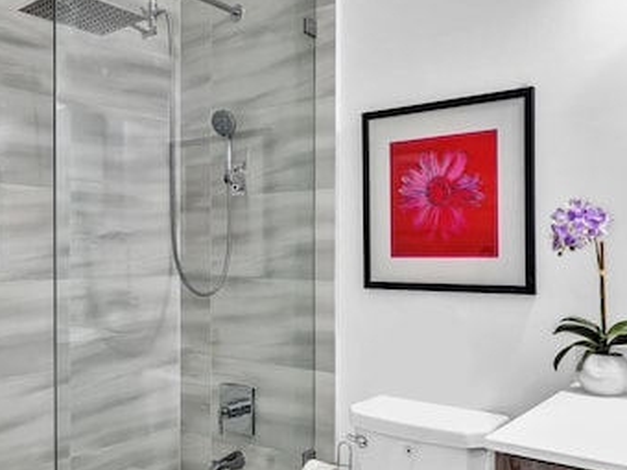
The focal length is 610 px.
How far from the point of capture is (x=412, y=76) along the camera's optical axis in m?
1.88

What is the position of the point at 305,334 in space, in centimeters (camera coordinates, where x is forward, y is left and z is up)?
(206, 2, -34)

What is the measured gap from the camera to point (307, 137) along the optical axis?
82.9 inches

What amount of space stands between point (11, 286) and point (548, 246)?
5.18 feet

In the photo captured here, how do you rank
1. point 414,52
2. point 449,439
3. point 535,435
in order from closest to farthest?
point 535,435
point 449,439
point 414,52

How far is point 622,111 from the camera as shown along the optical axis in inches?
57.6

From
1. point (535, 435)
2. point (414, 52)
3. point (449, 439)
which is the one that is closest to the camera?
point (535, 435)

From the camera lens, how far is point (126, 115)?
1.64 m

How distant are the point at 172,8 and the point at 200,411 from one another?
118 cm

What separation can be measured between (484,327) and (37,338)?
137 centimetres

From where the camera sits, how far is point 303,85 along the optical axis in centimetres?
210

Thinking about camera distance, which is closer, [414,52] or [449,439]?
[449,439]

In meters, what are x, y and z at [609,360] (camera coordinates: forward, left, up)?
(1.37, -0.71, -0.30)

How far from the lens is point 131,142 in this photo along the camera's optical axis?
1662 mm

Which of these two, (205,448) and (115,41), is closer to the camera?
(115,41)

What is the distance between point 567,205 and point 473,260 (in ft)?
1.01

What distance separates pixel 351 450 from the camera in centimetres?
200

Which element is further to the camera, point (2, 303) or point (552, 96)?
point (2, 303)

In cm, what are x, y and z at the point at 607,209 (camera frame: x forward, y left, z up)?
(148, -75, 7)

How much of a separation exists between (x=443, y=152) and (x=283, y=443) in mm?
1072

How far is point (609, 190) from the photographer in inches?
58.1

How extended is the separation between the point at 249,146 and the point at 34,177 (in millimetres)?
669

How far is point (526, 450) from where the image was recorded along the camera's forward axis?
107 centimetres
